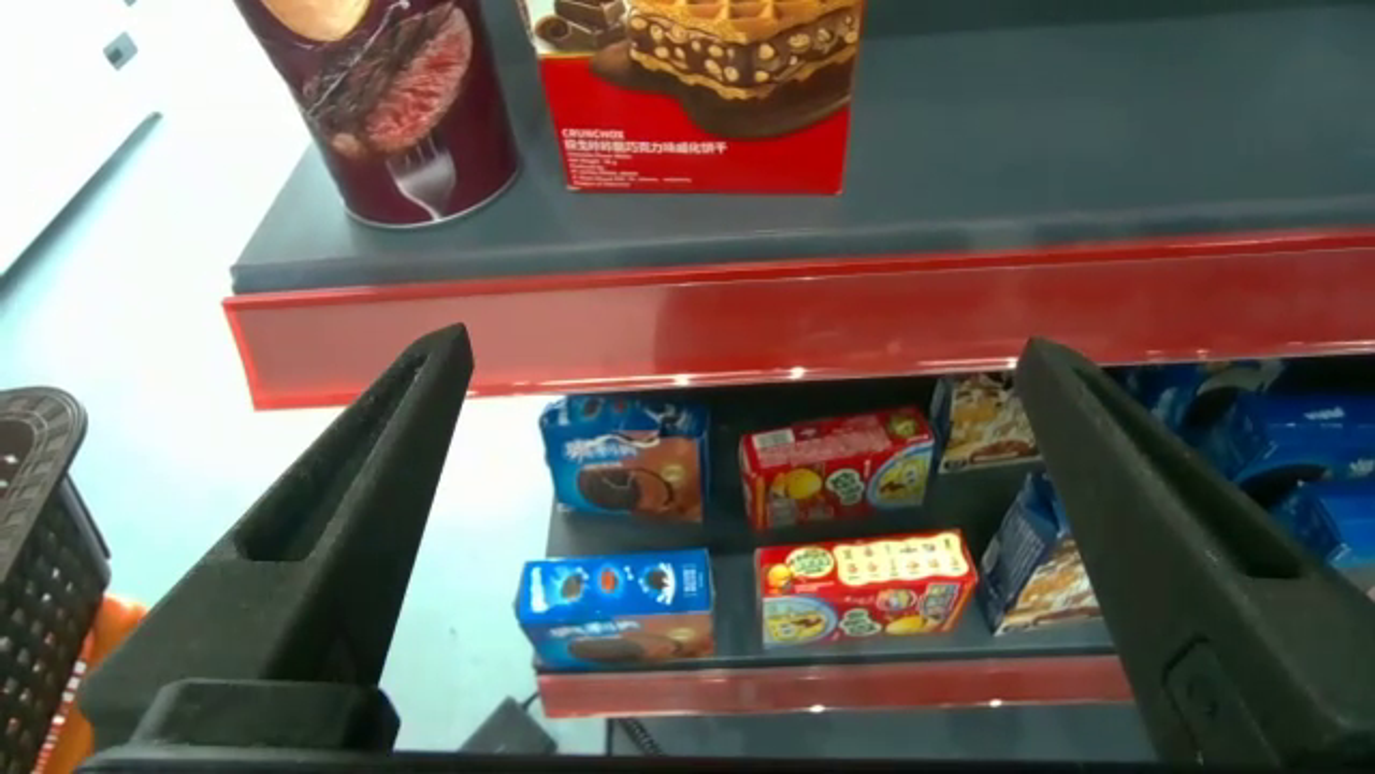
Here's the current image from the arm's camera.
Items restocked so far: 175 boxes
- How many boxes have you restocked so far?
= I have restocked 175 boxes so far.
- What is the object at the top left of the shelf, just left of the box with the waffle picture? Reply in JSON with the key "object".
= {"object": "dark maroon cylindrical can"}
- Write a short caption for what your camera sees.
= A gripper reaches towards store shelves stocked with colourful snack boxes and a dark maroon can.
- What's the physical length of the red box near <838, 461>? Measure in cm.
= 14.1
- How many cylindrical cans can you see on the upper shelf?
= Just one
